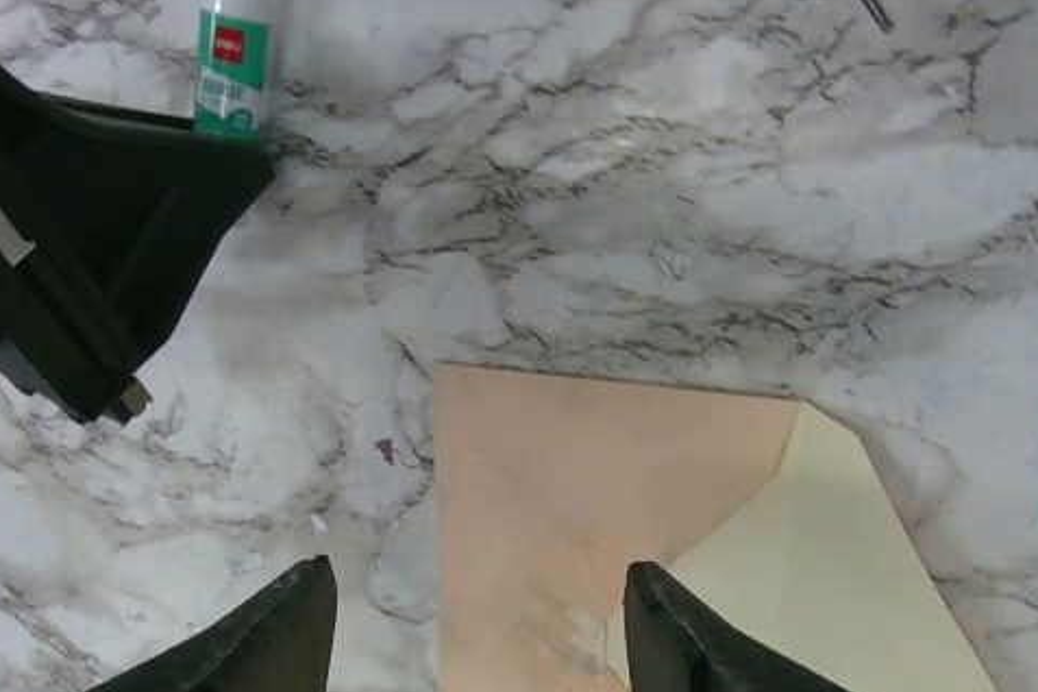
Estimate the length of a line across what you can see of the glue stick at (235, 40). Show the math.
Physical span ≈ 2.0 cm
Endpoints: (198, 38), (270, 43)
Span in the image = √((270 − 198)² + (43 − 38)²) = 72 px
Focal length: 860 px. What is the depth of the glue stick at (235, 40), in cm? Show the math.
Distance from the camera = focal length × physical span / span in the image = 860 × 2.0 / 72 = 23.9 cm
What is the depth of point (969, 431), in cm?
20.4
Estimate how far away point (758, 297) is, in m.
0.218
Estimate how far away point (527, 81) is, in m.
0.230
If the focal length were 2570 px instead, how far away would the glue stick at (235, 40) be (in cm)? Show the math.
Distance from the camera = focal length × physical span / span in the image = 2570 × 2.0 / 72 = 71.4 cm
